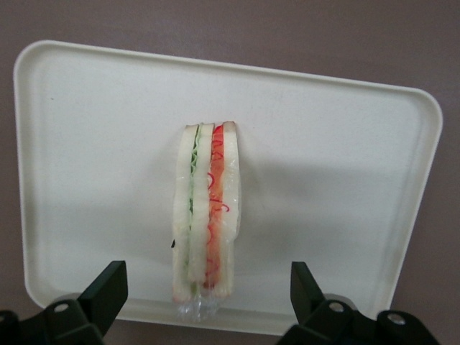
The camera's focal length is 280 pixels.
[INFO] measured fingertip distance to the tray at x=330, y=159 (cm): 15.9
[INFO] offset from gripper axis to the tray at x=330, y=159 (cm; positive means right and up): (10.6, 5.1)
